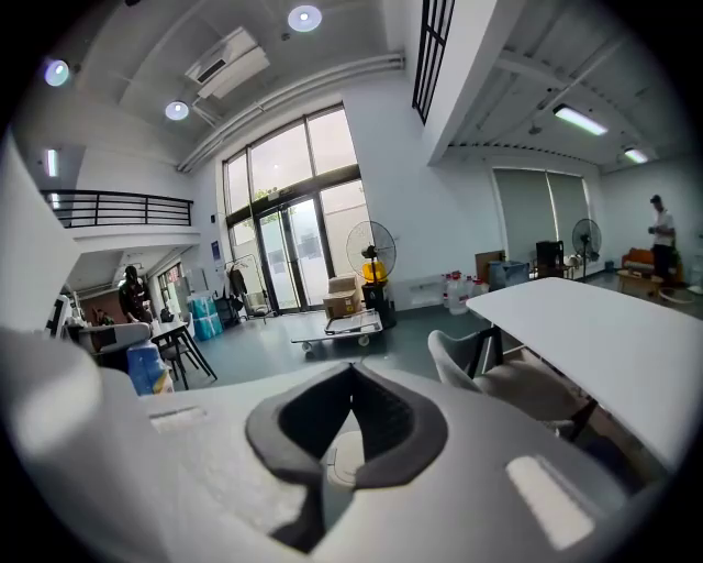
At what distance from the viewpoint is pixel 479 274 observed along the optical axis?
8.438ft

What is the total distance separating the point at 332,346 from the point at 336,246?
1996 mm

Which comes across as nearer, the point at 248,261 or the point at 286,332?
the point at 286,332

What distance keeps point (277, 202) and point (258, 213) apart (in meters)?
0.585

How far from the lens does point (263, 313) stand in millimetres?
3449

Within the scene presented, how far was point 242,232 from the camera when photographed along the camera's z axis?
3.626 m

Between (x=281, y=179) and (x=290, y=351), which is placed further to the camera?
(x=281, y=179)

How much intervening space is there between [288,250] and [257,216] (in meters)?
1.196

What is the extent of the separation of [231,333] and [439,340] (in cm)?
402.0

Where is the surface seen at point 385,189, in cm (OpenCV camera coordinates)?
(55.2, -159.7, 264.1)

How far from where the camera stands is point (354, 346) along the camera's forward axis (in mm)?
1911

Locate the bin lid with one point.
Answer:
(343,461)

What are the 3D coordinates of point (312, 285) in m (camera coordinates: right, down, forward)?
(-0.887, 0.079, 3.561)

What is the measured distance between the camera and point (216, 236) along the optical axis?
3413mm

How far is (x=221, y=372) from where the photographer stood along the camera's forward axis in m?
1.634

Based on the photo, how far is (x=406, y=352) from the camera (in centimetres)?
158.6

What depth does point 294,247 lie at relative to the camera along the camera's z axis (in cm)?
345.1
